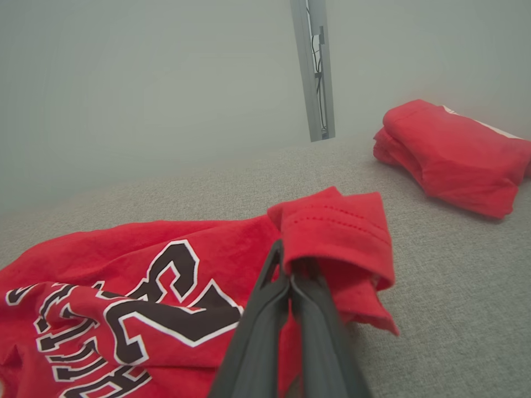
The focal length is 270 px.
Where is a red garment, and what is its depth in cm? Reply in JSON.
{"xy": [467, 162], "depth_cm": 22.1}
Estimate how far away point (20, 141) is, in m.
0.661
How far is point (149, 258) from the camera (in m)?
0.202
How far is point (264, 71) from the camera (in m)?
0.625
